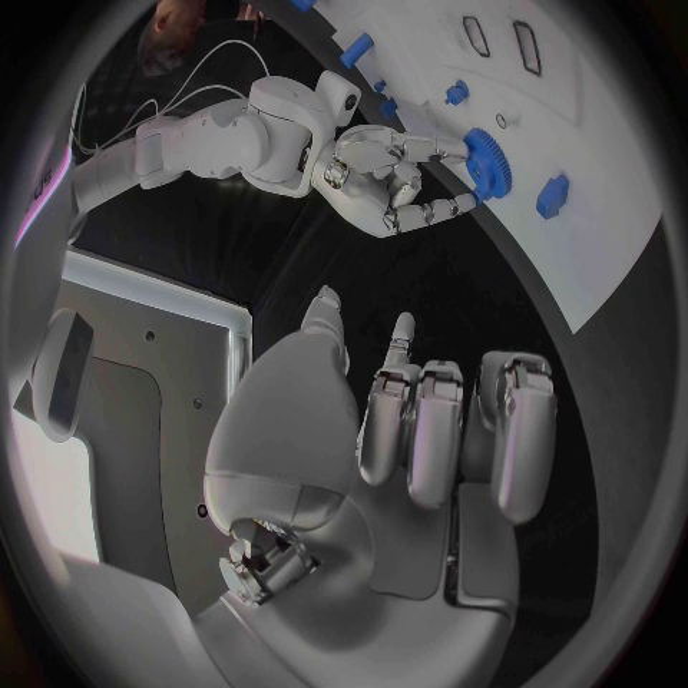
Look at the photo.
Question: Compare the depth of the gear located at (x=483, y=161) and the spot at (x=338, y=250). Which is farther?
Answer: The spot at (x=338, y=250) is the farther one.

